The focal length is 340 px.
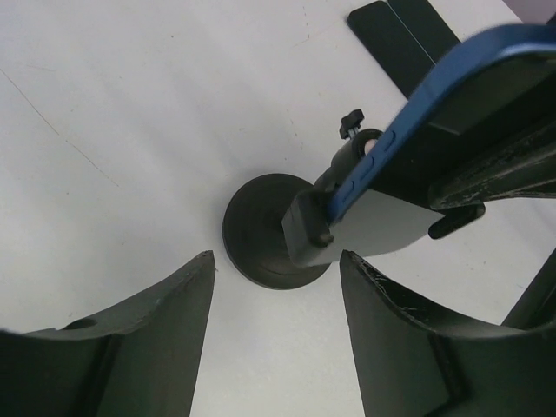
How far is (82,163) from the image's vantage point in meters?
0.303

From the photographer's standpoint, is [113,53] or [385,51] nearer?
[113,53]

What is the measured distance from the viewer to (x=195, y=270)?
0.389ft

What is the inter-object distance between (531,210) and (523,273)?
87 mm

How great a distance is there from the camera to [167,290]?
0.324 ft

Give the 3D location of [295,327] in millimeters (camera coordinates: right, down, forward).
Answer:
(13, 106, 309)

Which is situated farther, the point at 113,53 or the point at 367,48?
the point at 367,48

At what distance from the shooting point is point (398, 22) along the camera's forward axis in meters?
0.460

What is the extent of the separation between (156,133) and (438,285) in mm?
330

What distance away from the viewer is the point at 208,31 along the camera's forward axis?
15.06 inches

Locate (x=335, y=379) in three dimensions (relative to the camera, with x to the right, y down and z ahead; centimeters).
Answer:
(4.9, 15.2, 30.5)

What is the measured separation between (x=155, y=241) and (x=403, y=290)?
249mm

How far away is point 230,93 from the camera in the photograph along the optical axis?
0.365 meters

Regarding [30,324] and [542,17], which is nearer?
[30,324]

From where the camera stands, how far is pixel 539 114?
9.9 centimetres

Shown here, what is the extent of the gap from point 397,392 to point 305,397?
0.247 m

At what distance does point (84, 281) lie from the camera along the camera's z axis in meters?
0.276
